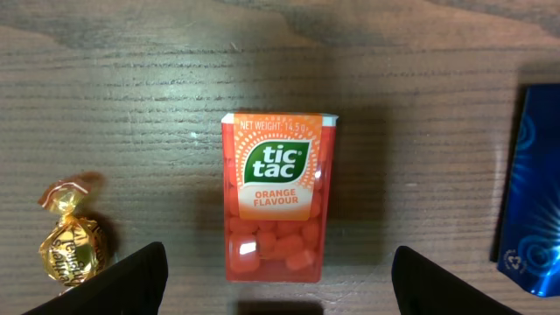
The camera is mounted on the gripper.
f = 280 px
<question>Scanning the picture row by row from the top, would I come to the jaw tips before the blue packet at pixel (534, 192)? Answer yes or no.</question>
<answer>No.</answer>
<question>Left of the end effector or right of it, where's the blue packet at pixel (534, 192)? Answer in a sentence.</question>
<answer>From the hand's current position, the blue packet at pixel (534, 192) is to the right.</answer>
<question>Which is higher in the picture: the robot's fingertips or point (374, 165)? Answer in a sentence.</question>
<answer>Point (374, 165) is higher in the picture.</answer>
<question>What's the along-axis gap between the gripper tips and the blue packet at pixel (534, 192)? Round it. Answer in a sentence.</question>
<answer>The fingertips would come level with the blue packet at pixel (534, 192) after a forward move of 1 inch.</answer>
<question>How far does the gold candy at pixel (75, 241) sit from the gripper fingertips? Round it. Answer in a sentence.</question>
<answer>The gold candy at pixel (75, 241) sits 3 inches from the gripper's fingertips.</answer>
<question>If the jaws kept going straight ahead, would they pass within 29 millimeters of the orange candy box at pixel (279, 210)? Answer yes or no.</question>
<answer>Yes.</answer>
